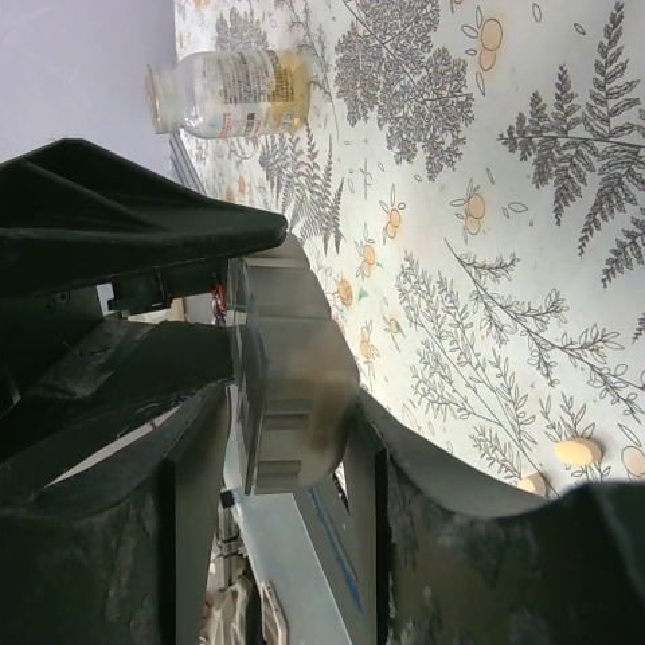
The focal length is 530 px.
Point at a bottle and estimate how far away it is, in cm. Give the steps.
Position in the image: (219, 94)
Endpoints: (148, 97), (309, 92)
Size in pixels = sqrt((309 - 148)**2 + (97 - 92)**2) = 161 px
Physical size ~ 9.8 cm
Distance from the camera = focal length * physical size / size in pixels = 530 * 9.8 / 161 = 32.3 cm
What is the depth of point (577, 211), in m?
0.17
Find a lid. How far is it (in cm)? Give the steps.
Position in the image: (163, 81)
Endpoints: (147, 101), (181, 96)
Size in pixels = sqrt((181 - 147)**2 + (101 - 96)**2) = 34 px
Physical size ~ 2.0 cm
Distance from the camera = focal length * physical size / size in pixels = 530 * 2.0 / 34 = 31.2 cm
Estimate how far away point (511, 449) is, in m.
0.22
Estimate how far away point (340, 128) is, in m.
0.30
